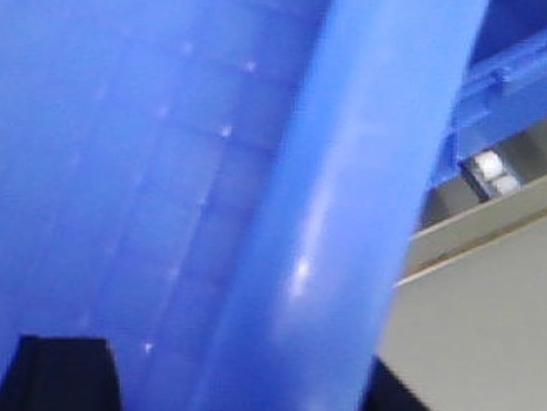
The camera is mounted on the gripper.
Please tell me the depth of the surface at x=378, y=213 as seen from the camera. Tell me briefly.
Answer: It's 9.5 cm away.
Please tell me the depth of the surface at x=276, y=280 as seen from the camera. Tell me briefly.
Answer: It's 9.2 cm away.
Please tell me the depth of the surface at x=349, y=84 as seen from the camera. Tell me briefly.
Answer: It's 9.7 cm away.
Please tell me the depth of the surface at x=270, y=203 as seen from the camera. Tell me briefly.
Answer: It's 10.0 cm away.
